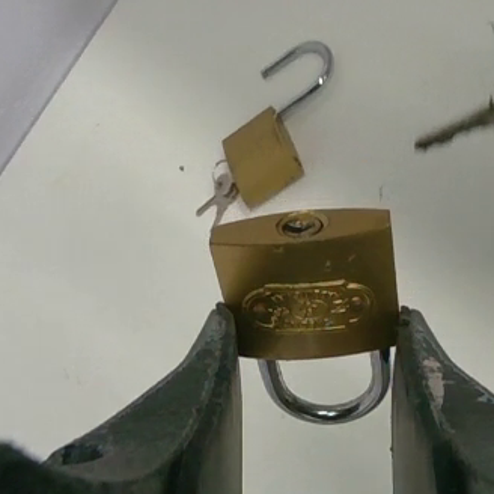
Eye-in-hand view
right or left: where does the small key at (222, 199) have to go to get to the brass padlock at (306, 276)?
right
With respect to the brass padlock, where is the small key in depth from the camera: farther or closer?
farther
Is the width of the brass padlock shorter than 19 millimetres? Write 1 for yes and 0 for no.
0
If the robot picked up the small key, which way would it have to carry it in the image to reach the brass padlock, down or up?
down
